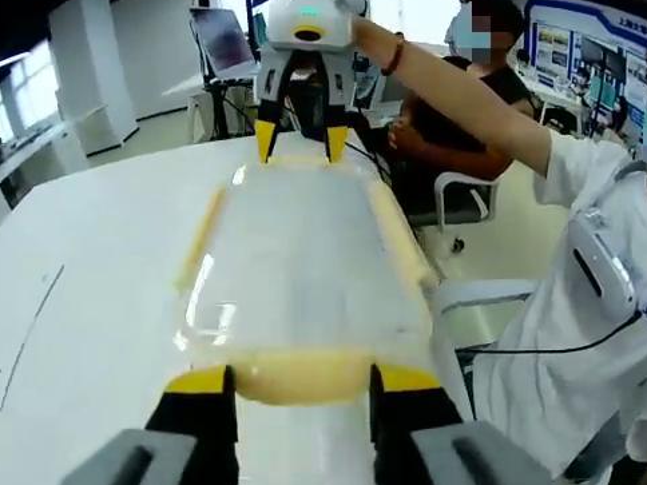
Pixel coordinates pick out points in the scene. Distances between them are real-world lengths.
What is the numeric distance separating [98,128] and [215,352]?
4223 millimetres

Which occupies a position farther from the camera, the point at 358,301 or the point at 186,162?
the point at 186,162

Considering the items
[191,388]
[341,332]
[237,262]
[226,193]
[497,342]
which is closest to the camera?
[191,388]

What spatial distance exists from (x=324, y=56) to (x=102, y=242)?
1.487 feet

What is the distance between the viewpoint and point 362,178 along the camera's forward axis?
0.249 meters

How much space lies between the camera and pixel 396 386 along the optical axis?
0.089 m

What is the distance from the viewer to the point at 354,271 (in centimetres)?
16.1

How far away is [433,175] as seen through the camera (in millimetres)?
855

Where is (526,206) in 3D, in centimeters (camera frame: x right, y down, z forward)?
(152.4, -25.3, 169.7)

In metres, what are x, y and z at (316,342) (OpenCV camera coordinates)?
(-0.003, 0.046, 0.125)

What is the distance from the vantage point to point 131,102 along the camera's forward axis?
3334 millimetres

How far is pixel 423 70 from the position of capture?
290 mm

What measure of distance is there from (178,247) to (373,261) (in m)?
0.309

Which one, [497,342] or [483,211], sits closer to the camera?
[497,342]

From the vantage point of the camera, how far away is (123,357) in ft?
0.766

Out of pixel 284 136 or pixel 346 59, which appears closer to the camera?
pixel 346 59

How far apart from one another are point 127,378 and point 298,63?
37.8cm

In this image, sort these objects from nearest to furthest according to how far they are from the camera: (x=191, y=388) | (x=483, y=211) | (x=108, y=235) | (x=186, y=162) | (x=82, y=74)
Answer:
(x=191, y=388), (x=108, y=235), (x=186, y=162), (x=483, y=211), (x=82, y=74)

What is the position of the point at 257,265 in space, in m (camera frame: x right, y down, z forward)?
(-0.038, 0.013, 0.160)

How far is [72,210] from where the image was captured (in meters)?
0.474

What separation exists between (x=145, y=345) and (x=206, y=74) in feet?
2.443

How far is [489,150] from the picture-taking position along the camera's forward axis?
76.8 centimetres

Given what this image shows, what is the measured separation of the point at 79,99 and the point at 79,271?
4171 millimetres
